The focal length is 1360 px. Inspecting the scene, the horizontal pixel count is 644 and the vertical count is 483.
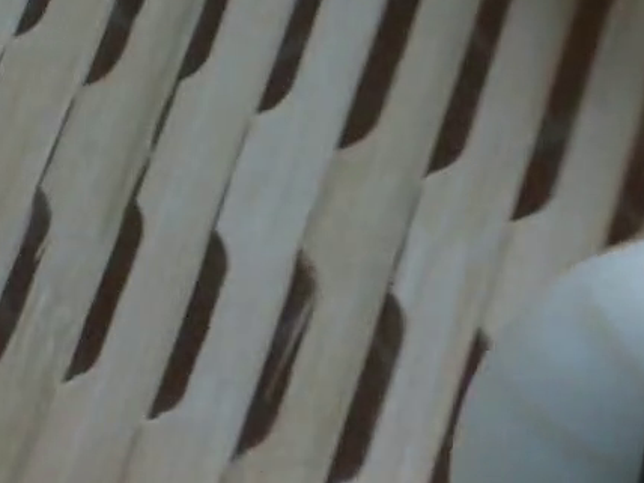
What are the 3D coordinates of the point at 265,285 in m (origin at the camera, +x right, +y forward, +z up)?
(-0.009, 0.205, -0.007)

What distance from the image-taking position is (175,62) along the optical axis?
21.6 centimetres

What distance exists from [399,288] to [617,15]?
5.4cm

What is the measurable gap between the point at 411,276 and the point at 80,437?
0.180 ft

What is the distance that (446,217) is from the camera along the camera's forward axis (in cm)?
20.6

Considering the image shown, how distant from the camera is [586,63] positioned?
0.212m

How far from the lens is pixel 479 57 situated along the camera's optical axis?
0.214m

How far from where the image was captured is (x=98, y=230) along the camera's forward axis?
20.9 cm

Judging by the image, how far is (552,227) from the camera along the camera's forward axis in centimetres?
20.6

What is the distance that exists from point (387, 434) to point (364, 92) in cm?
5.3

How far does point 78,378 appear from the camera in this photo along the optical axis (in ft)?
0.668

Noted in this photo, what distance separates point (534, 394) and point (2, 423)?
0.106m

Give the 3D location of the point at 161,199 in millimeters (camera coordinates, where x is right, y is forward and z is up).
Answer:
(-25, 210, 7)

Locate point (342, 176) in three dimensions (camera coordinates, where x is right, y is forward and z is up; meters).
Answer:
(0.003, 0.208, 0.010)

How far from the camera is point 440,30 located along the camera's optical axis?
214 mm

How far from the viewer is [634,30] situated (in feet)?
0.694

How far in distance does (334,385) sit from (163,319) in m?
0.028
